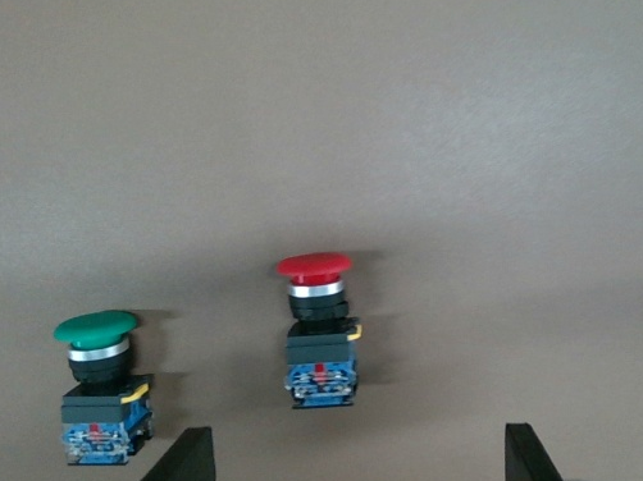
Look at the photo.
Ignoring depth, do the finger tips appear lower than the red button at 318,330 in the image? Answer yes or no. Yes.
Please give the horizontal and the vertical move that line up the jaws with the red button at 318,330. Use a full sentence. The in-plane displacement between the gripper axis and the red button at 318,330 amounts to 27 millimetres to the left and 9 millimetres up.
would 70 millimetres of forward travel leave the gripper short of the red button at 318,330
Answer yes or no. Yes.
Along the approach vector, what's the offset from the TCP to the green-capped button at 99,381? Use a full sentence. Measured along the approach axis, the fingertips are short of the green-capped button at 99,381 by 97 millimetres.
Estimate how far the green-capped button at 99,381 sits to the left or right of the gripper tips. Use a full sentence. The TCP must translate sideways to align with the green-capped button at 99,381, by 144 millimetres to the left.
